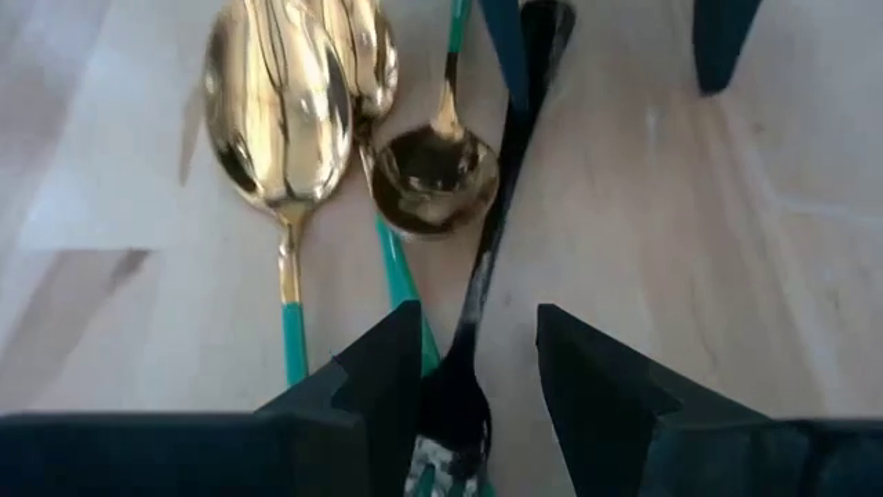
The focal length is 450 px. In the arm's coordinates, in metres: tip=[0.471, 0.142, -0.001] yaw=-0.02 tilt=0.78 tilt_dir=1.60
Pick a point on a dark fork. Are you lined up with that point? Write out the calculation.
Dark fork: at (482, 276)
Spot straight below the gripper: (480, 332)
Error right in the picture ≈ 0.001 m
Error up in the picture ≈ 0.015 m
Picture right, in the arm's axes = (cos(yaw), sin(yaw)) = (cos(-0.02), sin(-0.02)) = (1.000, -0.020)
Picture up, in the arm's axes = (-sin(yaw), cos(yaw)) = (0.020, 1.000)
Move = error right · picture right + error up · picture up = 0.001 · (1.000, -0.020) + 0.015 · (0.020, 1.000) = (0.001, 0.015) m
Target = tip + move = (0.471, 0.142) + (0.001, 0.015) = (0.472, 0.157) m
Distance to move = √(0.001² + 0.015²) = 0.015 m
Lined up (within 0.02 m)? 0.015 < 0.02, so yes
